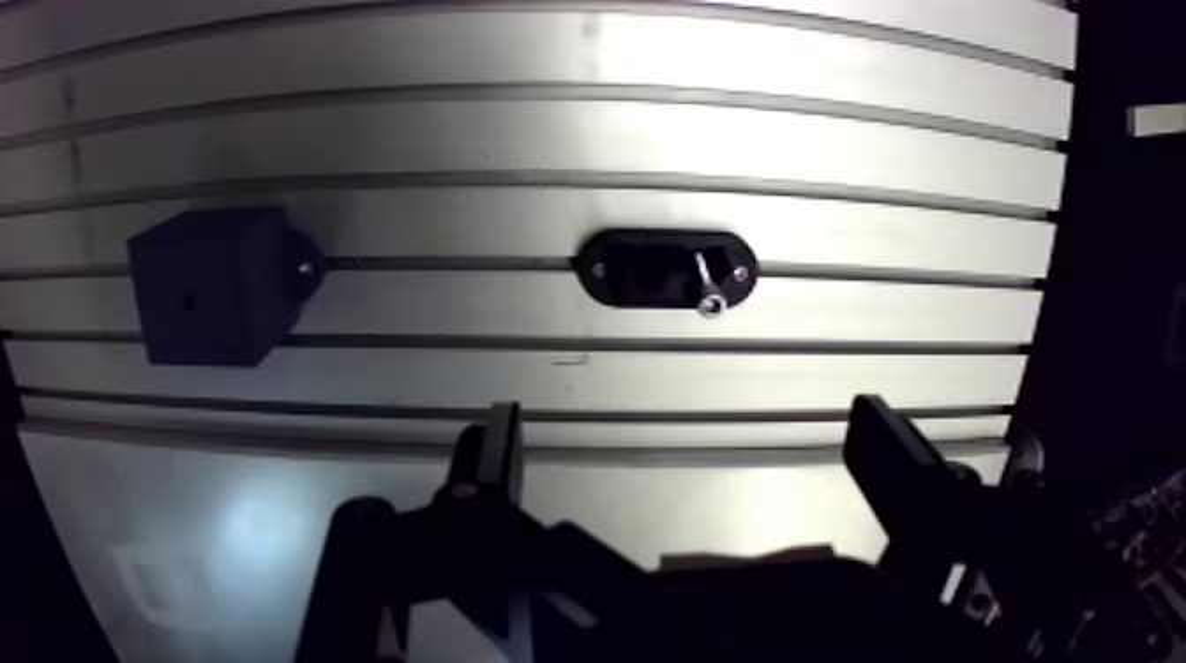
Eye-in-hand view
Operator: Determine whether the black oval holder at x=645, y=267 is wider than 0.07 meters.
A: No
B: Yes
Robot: A
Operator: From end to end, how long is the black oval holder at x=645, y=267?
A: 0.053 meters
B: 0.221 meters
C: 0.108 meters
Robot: C
